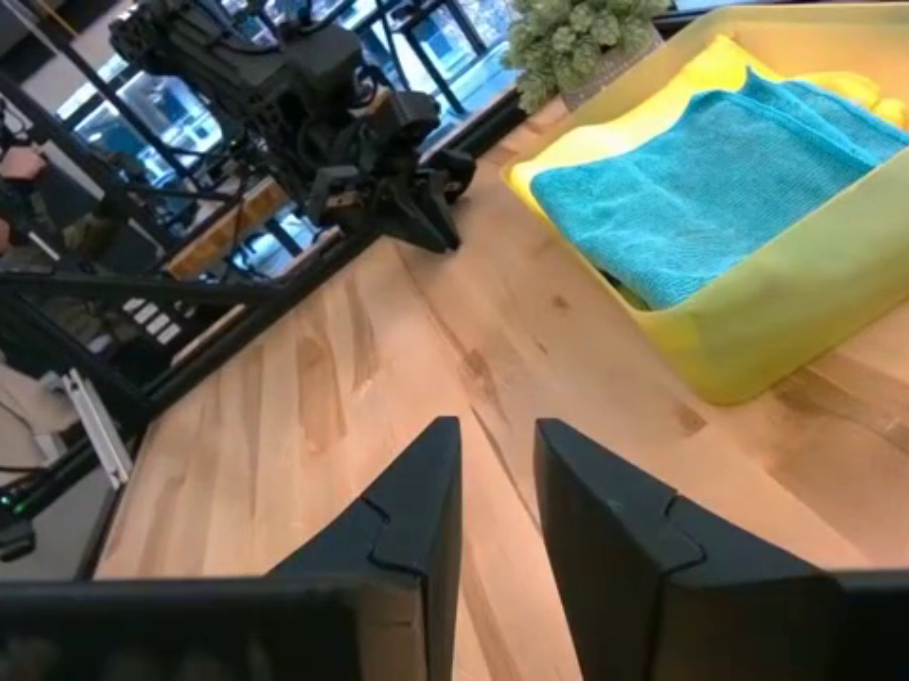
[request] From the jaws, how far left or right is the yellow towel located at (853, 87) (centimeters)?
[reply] right: 19.7 cm
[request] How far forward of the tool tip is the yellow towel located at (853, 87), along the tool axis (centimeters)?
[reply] 24.9 cm
